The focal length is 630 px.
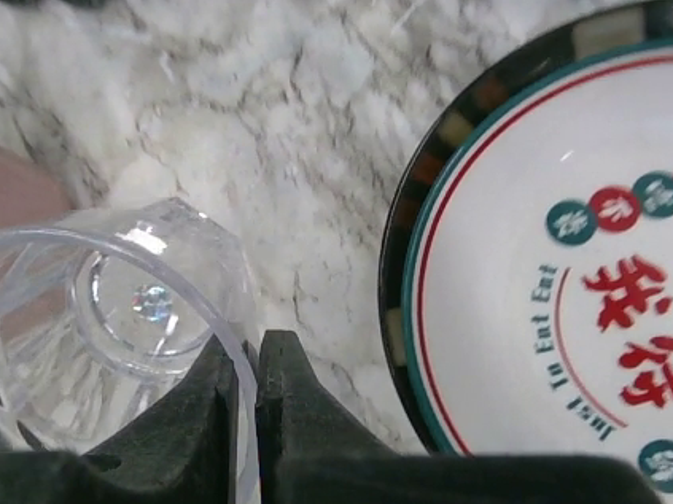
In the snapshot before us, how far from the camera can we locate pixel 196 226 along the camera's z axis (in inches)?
12.34

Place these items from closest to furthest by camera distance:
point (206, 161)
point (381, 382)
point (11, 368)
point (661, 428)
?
point (11, 368) < point (661, 428) < point (381, 382) < point (206, 161)

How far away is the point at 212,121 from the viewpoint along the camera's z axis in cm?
32.6

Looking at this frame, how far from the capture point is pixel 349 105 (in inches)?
12.18

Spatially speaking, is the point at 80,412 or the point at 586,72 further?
the point at 586,72

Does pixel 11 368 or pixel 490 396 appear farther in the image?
pixel 490 396

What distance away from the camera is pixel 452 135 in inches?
10.08

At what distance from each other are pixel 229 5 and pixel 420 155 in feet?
0.492

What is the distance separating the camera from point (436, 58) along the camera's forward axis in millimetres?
302

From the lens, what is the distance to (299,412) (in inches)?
3.62

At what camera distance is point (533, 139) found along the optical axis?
0.831ft

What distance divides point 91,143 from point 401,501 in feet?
1.144

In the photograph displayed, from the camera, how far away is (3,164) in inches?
10.83

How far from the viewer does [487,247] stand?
0.832 feet

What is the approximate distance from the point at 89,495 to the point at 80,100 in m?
0.356

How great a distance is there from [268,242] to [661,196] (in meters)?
0.170

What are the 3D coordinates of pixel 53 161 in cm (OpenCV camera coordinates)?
(-16.3, -5.2, 34.8)

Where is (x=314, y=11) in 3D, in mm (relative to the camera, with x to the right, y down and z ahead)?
(-12, -122, 321)

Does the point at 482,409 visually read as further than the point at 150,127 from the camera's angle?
No

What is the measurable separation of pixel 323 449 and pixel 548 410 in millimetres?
186

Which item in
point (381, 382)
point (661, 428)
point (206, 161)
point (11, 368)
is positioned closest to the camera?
point (11, 368)

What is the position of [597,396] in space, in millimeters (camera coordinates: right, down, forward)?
(97, 54, 241)

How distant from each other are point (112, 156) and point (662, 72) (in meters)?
0.263
